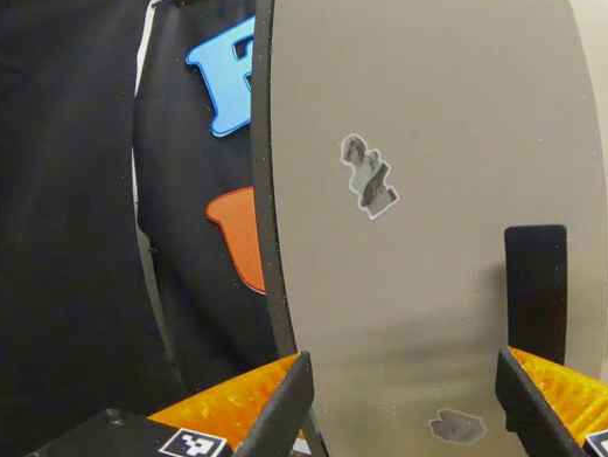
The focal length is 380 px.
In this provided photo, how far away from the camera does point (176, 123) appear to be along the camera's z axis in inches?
13.95

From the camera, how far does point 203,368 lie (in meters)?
0.40

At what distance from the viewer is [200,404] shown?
0.316 ft

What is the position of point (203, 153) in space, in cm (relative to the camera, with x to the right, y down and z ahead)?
(-10.3, -8.0, 35.8)

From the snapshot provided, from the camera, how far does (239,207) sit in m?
0.36

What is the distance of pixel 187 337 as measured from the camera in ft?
1.28

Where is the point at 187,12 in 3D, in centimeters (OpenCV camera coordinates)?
(-15.1, -26.2, 34.3)

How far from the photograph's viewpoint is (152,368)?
0.36 m

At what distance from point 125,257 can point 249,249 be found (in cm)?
12.8

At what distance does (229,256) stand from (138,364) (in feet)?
0.55

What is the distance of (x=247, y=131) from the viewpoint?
1.160 feet

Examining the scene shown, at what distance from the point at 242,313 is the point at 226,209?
11.8 cm

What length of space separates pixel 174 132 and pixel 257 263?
169 millimetres

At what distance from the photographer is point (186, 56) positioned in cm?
34.8

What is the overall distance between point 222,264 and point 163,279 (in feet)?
0.25

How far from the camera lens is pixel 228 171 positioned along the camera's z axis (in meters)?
0.36

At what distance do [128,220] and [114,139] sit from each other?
8.8 centimetres

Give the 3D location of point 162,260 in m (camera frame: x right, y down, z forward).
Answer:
(-0.151, 0.040, 0.375)
